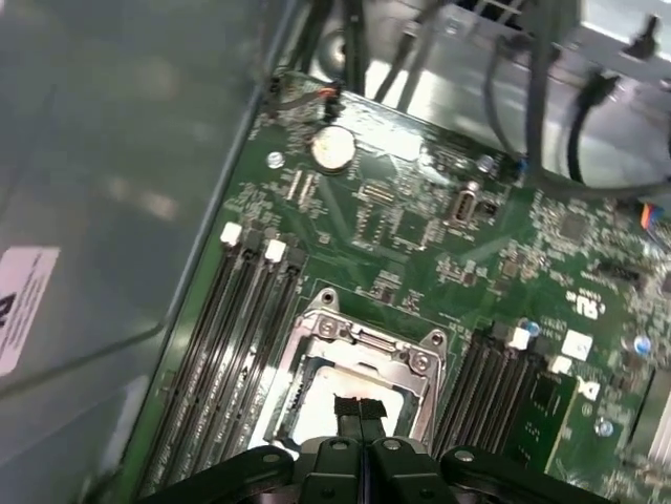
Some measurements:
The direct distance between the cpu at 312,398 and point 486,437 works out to 8.7 centimetres.
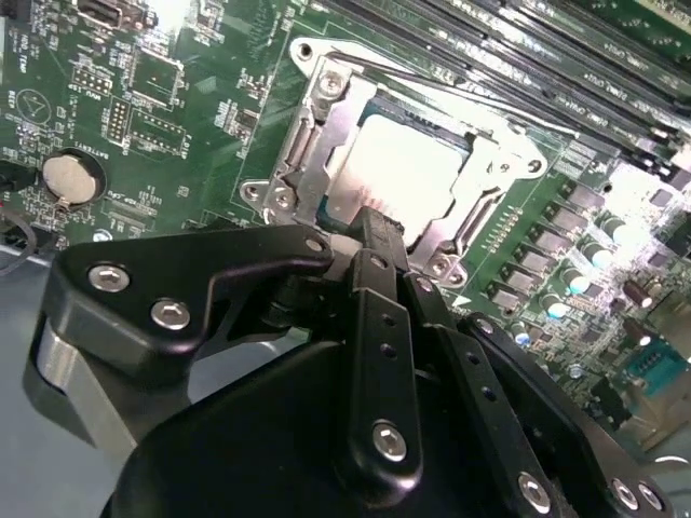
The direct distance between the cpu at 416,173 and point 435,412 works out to 9.7 centimetres.
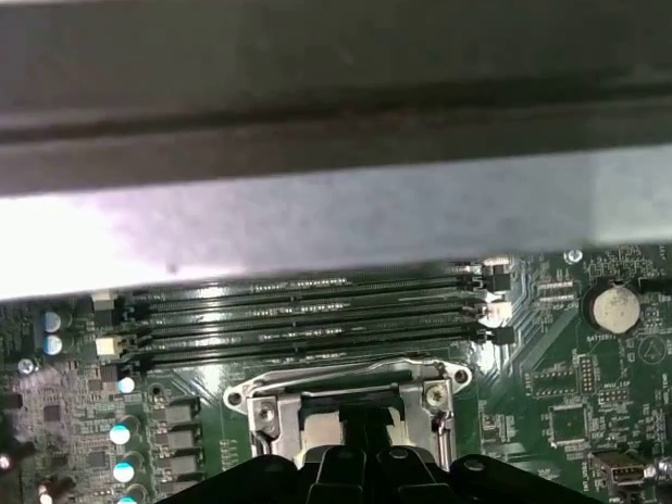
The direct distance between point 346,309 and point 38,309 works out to 12.8 centimetres.
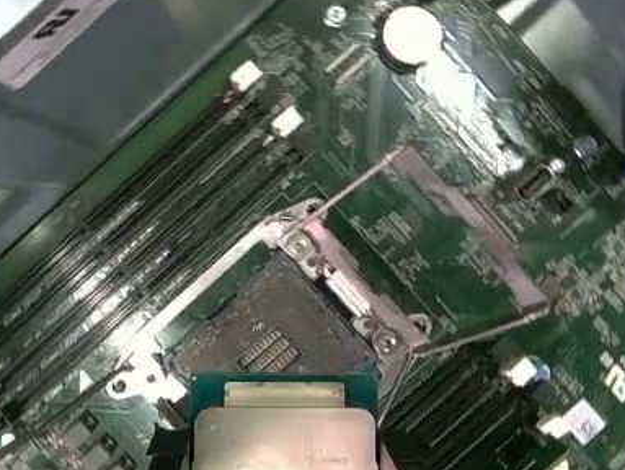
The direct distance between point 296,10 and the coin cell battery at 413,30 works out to 4.2 centimetres.
